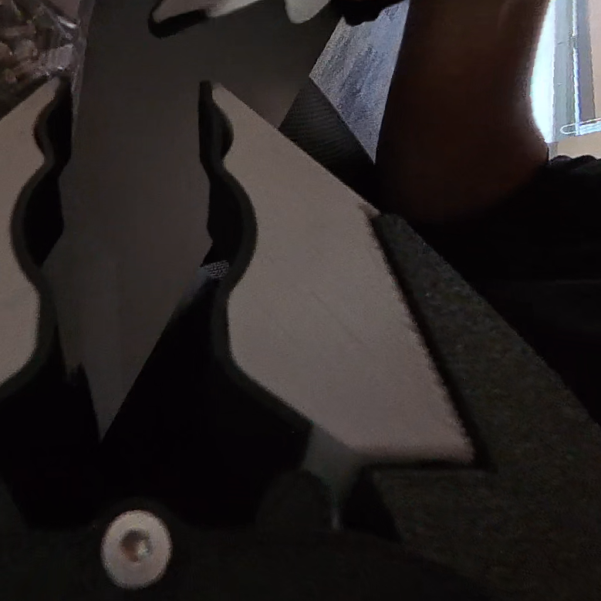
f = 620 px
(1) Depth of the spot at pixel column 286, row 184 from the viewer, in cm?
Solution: 10.2 cm
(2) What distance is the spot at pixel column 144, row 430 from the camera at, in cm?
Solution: 15.9 cm
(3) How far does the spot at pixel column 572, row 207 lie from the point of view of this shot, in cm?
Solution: 34.6 cm
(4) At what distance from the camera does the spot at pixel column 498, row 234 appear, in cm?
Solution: 35.4 cm
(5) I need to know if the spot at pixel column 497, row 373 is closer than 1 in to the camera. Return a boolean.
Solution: False
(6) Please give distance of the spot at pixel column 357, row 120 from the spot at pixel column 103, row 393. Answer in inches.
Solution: 41.9 in
